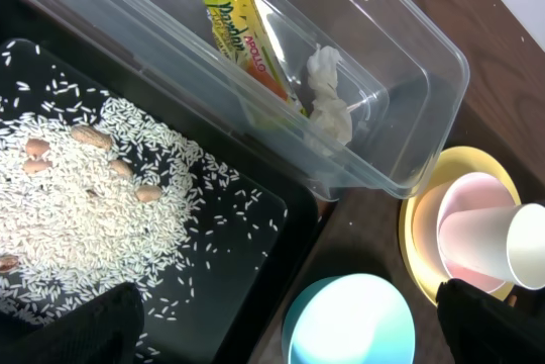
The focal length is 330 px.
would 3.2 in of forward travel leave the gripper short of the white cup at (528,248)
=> Yes
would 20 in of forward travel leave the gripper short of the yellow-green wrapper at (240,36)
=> No
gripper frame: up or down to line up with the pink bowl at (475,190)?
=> Shift down.
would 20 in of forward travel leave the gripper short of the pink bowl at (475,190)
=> No
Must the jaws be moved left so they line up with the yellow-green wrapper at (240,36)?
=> Yes
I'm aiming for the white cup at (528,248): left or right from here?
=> Going by the photo, right.
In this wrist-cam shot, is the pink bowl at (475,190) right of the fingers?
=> Yes
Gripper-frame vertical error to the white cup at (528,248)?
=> The gripper should go 4.6 in down.
